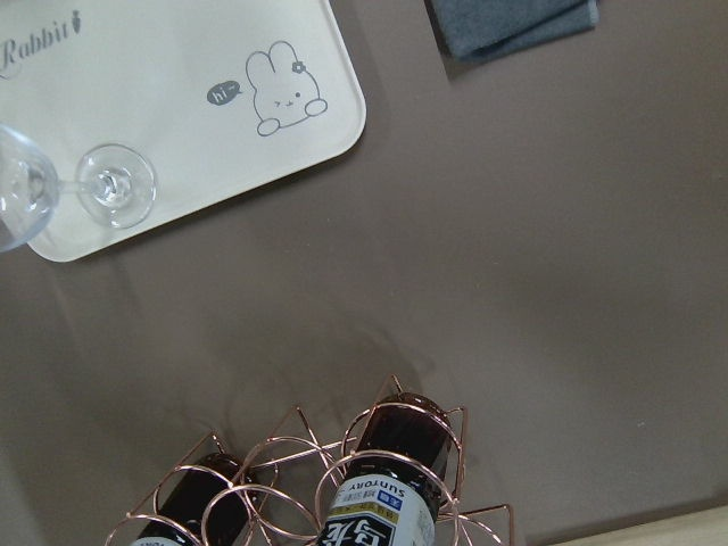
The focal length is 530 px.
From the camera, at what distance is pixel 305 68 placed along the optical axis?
41.1 cm

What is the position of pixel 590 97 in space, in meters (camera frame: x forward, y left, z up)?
(0.397, -0.170, 0.132)

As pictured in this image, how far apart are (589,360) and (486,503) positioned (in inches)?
6.05

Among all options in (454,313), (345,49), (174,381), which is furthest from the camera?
(174,381)

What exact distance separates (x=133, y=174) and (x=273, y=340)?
0.18 m

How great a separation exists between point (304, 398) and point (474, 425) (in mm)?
148

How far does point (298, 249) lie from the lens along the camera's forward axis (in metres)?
0.44

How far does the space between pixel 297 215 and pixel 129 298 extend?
166 mm

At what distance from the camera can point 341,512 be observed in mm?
287

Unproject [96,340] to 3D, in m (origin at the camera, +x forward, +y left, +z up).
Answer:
(0.465, 0.238, -0.061)

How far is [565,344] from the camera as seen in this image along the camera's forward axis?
0.43 m

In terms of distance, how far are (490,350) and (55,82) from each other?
0.42 m

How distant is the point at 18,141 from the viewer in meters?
0.31

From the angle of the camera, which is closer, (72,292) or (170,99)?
(170,99)

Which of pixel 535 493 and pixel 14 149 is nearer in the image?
pixel 14 149

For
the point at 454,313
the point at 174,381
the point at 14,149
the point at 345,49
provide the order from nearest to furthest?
the point at 14,149 → the point at 345,49 → the point at 454,313 → the point at 174,381

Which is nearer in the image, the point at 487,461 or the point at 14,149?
the point at 14,149

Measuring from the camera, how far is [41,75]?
432 mm

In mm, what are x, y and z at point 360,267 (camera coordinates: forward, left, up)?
(434, 4, 3)

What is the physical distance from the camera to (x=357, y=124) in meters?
0.41

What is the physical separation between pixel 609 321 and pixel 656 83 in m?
0.18

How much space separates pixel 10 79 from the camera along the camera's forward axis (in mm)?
434

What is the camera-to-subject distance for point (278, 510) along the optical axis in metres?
0.47
